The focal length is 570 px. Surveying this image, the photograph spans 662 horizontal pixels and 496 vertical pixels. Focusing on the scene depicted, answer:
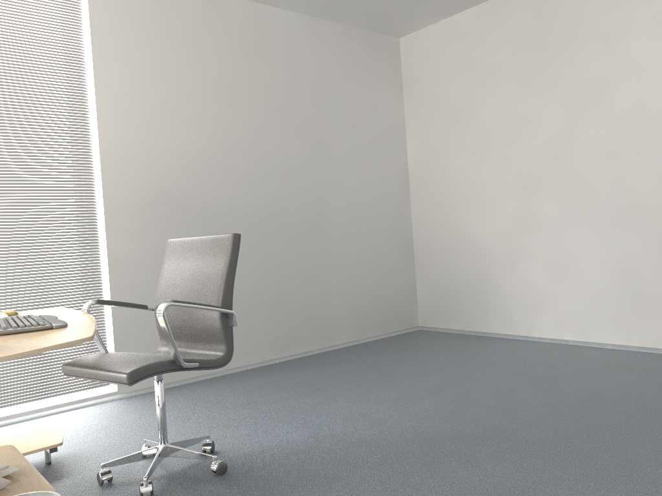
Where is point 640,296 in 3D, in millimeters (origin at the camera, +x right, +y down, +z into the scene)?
(2288, 356, 4232)

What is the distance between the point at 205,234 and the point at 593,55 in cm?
327

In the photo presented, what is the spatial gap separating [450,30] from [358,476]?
436 centimetres

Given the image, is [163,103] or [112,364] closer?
[112,364]

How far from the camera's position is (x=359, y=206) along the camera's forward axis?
214 inches

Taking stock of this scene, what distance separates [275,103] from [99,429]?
2884mm

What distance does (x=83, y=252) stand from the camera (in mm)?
3869

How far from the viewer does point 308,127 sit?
5.06m

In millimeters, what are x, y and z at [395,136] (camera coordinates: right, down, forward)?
(656, -1125, 5785)

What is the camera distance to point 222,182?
450cm

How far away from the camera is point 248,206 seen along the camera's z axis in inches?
183

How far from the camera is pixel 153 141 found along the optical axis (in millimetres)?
4144

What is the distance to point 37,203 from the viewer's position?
3.70 m

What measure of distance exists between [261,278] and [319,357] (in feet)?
2.73

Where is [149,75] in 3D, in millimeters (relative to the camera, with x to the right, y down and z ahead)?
(-1314, -1249, 4140)

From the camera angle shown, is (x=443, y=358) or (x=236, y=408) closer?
(x=236, y=408)

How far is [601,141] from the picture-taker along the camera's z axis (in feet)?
14.4

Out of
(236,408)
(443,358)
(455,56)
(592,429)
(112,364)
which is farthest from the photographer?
(455,56)

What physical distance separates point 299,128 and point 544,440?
130 inches

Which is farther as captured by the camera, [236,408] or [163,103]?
[163,103]

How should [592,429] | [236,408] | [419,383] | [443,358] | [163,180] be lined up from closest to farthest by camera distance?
[592,429] → [236,408] → [419,383] → [163,180] → [443,358]

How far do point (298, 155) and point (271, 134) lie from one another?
0.32m

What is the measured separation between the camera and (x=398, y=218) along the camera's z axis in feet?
18.9
